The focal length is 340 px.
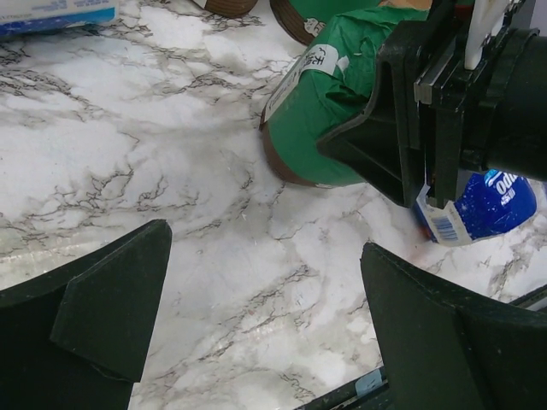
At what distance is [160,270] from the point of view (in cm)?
14.0

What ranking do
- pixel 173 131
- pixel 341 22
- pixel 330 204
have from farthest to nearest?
pixel 330 204
pixel 173 131
pixel 341 22

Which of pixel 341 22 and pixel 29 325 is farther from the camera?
pixel 341 22

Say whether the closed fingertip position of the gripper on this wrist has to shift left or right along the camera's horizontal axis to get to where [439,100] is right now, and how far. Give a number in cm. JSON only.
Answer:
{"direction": "right", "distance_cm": 6.6}

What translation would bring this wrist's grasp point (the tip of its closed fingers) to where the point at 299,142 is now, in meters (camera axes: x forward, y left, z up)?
(0.100, -0.024, 0.068)

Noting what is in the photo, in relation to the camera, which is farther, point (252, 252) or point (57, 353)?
point (252, 252)

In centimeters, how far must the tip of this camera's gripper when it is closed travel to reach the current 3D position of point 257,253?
15.5

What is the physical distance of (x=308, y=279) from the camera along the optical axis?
0.320m

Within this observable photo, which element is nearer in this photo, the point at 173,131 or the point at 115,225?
the point at 115,225

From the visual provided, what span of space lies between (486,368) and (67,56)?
32.5 cm

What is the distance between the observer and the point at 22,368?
65 millimetres

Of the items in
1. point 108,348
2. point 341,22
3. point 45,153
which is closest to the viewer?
point 108,348

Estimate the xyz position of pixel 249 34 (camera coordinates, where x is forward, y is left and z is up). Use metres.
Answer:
(0.347, 0.027, 0.182)

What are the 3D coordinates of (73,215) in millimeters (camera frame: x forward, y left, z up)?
(244, 148, -5)

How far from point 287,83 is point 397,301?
19.1 cm

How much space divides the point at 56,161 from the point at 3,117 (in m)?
0.045

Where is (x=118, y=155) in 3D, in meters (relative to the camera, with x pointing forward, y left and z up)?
(0.266, 0.126, 0.042)

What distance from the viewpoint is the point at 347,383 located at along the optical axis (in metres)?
0.318

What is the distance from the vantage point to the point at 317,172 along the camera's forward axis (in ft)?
0.874

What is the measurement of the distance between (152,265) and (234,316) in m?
0.166

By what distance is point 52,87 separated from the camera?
0.254 meters

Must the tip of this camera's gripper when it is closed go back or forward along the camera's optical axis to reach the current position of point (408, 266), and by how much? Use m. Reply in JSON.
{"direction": "back", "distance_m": 0.039}

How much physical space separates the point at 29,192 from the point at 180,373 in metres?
0.172

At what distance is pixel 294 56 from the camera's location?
0.368m

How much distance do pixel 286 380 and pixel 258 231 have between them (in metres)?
0.132

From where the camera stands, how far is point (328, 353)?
31.4 centimetres

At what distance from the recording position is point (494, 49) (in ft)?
0.412
